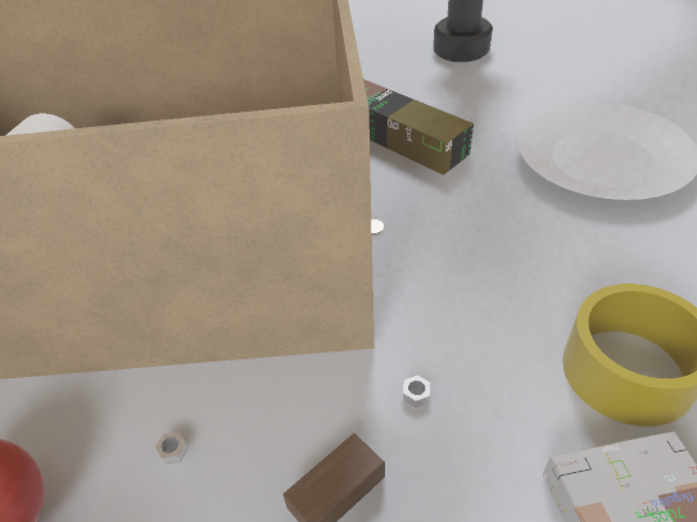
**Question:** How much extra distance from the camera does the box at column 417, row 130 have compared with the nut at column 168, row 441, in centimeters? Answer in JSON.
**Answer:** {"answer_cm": 20}

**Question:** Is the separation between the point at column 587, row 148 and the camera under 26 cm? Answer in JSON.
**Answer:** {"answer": false}

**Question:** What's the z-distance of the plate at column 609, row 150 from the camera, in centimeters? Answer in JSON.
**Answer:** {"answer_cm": 64}

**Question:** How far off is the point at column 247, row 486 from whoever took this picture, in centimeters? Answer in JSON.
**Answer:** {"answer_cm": 40}

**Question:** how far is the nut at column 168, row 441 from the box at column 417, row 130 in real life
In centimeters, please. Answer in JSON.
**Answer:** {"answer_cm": 39}

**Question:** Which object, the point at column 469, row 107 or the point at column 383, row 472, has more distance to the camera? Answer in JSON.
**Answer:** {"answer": "point at column 469, row 107"}

